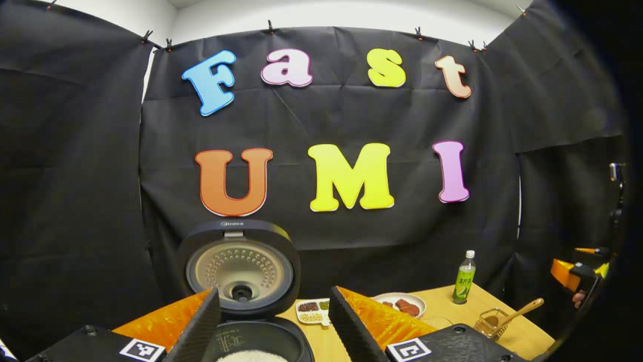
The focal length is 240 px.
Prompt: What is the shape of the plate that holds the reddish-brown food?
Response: Round or oval

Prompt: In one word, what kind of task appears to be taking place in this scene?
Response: Cooking

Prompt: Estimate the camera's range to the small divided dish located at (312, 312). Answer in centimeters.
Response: 69

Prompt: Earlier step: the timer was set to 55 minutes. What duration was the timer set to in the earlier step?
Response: 55 minutes

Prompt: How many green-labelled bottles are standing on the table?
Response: One bottle

